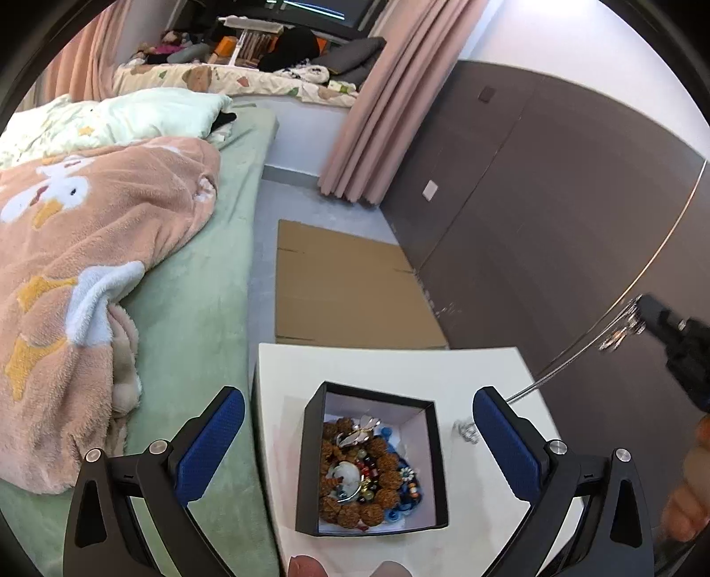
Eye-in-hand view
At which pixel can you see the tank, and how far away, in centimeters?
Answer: No tank visible
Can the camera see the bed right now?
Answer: Yep
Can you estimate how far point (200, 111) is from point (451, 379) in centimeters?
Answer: 77.1
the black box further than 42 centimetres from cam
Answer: Nope
